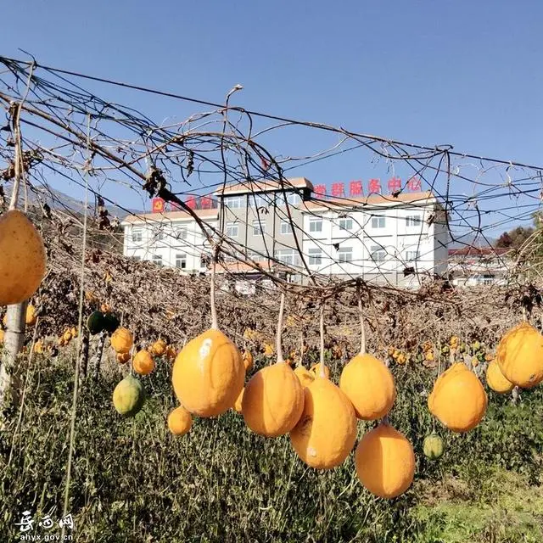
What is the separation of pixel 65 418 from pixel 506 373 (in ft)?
10.9

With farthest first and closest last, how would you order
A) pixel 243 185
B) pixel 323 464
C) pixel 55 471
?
pixel 55 471 > pixel 243 185 > pixel 323 464

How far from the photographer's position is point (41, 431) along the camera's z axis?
3615 millimetres

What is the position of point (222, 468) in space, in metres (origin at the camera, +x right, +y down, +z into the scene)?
(-0.39, 1.57, 4.13)

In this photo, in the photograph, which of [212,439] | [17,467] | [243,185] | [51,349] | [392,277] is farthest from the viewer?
[392,277]

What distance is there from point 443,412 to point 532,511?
4130 mm

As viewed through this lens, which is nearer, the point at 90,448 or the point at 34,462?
the point at 34,462

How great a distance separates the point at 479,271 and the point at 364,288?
2.55 m

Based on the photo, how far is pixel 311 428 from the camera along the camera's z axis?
59.7 inches

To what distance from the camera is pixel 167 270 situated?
4.94 m

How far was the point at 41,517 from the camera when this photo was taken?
9.21 ft

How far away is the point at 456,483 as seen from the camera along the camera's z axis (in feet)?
20.8

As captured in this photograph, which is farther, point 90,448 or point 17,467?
point 90,448

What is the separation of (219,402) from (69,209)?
2.22m

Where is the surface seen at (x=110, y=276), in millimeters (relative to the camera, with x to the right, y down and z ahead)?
(-1434, 42, 4625)

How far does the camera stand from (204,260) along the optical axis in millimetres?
4133

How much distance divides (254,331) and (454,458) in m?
3.25

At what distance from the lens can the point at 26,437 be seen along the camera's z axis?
3393 mm

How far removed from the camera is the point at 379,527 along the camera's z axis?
4121 millimetres

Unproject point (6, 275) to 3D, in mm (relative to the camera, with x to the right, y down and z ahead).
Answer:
(-604, 9, 1181)

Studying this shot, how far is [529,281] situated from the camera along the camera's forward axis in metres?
2.89

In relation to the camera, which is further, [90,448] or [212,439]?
[212,439]

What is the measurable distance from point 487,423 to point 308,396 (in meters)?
7.44
